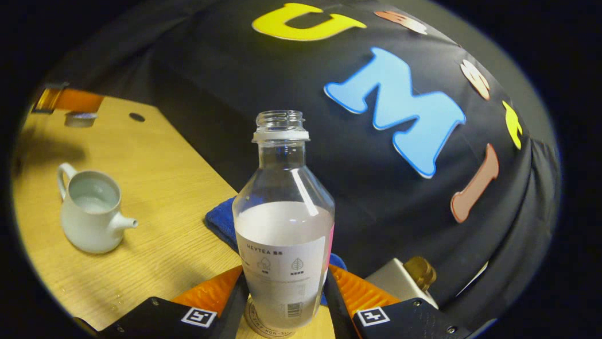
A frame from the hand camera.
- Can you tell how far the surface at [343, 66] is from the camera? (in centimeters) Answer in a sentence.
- The surface at [343, 66] is at a depth of 39.0cm.
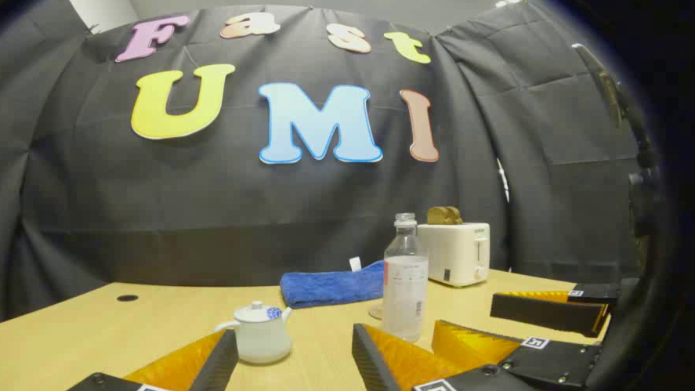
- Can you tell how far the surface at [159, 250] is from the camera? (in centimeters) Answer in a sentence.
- The surface at [159, 250] is at a depth of 53.3cm.
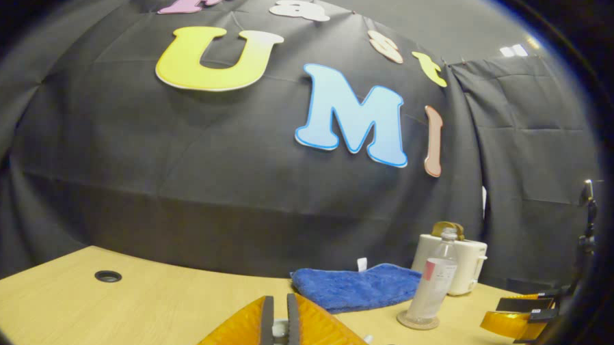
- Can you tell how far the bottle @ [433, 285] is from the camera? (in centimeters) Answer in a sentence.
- The bottle @ [433, 285] is at a depth of 28.1cm.
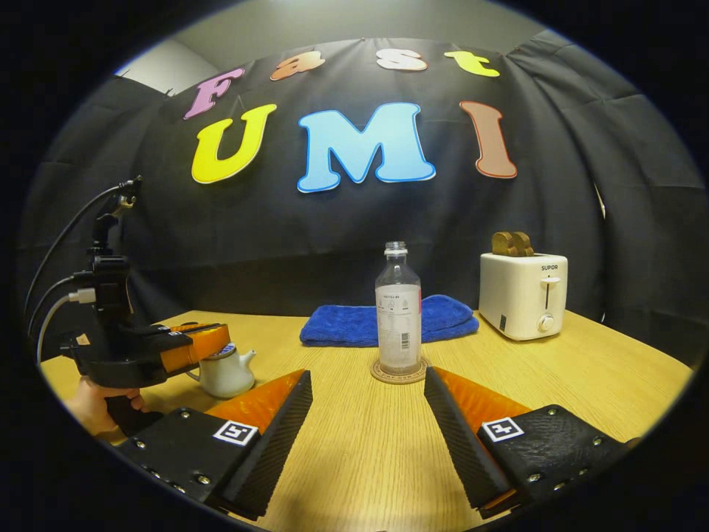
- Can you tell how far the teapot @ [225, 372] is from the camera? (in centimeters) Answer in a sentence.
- The teapot @ [225, 372] is at a depth of 22.8cm.
